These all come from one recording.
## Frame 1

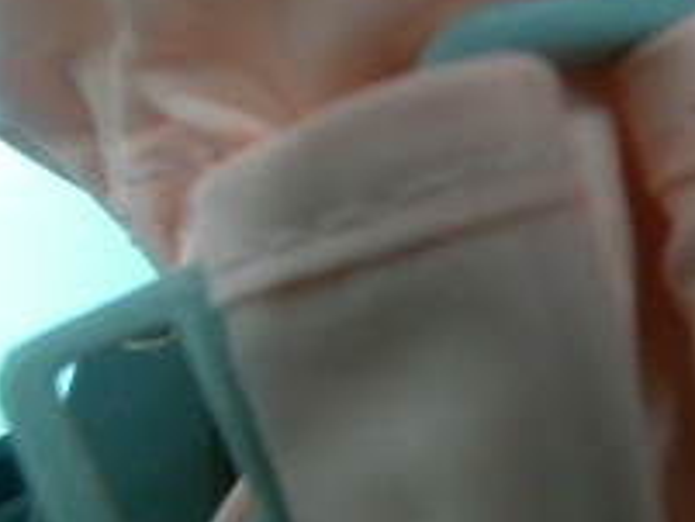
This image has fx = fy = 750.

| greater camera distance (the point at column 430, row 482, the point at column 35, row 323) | the point at column 35, row 323 |
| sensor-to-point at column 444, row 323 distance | 2.1 inches |
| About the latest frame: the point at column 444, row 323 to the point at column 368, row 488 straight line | 0.5 inches |
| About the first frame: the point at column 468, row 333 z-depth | 2.1 inches |
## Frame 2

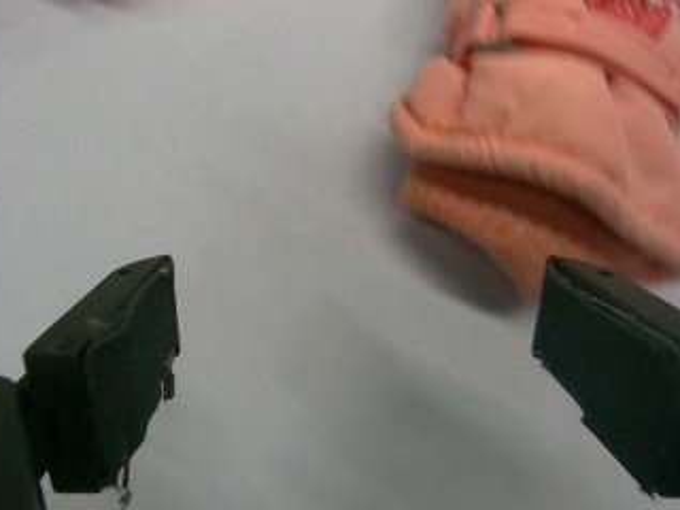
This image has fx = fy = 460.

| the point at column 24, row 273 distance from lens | 5.8 inches |
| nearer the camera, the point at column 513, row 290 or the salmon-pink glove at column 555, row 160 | the salmon-pink glove at column 555, row 160 |
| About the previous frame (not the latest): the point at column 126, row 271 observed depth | 8.4 inches |
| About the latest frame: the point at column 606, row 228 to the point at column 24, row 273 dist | 7.1 inches |
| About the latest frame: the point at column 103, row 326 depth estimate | 2.6 inches |
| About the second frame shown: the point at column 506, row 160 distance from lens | 5.0 inches |
